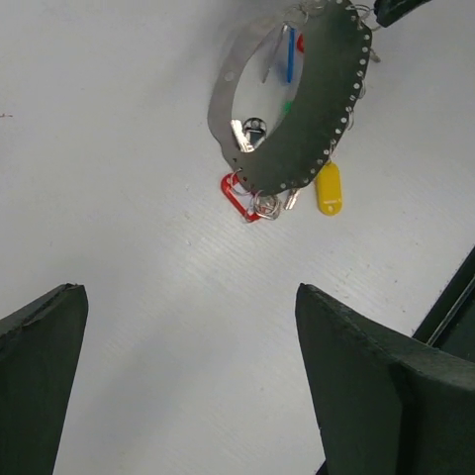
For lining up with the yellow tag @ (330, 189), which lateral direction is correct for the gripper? right
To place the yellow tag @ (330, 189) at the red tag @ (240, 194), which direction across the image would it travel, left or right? left
